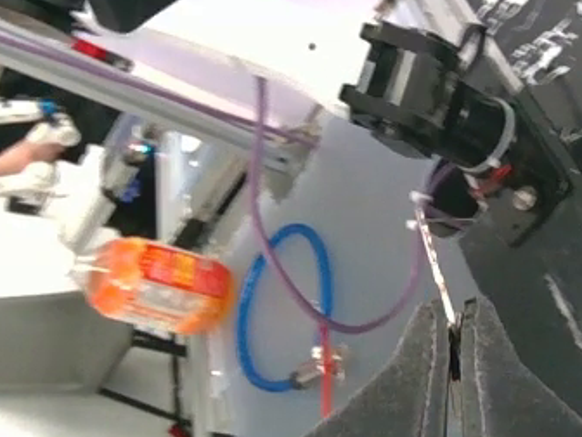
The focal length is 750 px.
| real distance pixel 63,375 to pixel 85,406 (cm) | 16.3 |
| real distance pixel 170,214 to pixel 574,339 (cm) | 81.3 |
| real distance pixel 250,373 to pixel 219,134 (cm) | 27.1 |
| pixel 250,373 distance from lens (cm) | 85.3 |
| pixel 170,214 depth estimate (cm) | 119.8 |
